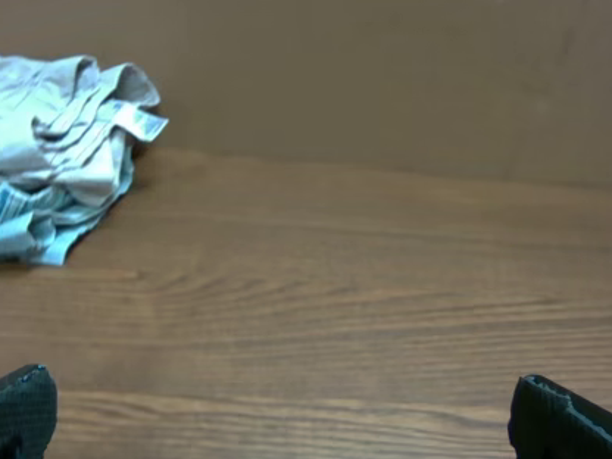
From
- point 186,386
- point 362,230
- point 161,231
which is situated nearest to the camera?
point 186,386

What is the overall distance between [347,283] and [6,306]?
265 mm

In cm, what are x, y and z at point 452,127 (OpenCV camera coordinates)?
(18.4, -12.9, 61.0)

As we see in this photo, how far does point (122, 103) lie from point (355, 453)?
15.46 inches

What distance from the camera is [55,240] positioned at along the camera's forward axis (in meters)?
0.38

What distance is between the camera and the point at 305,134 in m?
0.60

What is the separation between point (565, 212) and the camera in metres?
0.59

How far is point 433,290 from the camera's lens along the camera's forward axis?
424mm

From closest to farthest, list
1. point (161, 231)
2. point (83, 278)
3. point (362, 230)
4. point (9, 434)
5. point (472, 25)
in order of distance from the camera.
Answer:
1. point (9, 434)
2. point (83, 278)
3. point (161, 231)
4. point (362, 230)
5. point (472, 25)

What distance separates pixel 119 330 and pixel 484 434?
0.830 feet

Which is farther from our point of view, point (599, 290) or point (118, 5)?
point (118, 5)

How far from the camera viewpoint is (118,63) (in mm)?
536

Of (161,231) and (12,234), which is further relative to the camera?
(161,231)

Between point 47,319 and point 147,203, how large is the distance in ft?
0.58

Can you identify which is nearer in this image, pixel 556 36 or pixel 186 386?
pixel 186 386

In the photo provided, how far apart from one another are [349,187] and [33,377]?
1.645 feet

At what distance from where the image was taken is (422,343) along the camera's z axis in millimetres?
366

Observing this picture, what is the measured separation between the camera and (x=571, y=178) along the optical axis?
0.67m

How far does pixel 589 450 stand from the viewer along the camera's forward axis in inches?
2.92

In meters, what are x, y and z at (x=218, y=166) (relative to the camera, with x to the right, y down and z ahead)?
(-0.106, -0.075, 0.573)

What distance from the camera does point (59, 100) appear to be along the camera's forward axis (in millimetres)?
468

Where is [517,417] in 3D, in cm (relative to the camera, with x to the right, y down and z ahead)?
(4.2, 3.7, 9.6)

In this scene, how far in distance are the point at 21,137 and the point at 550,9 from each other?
1.798 ft
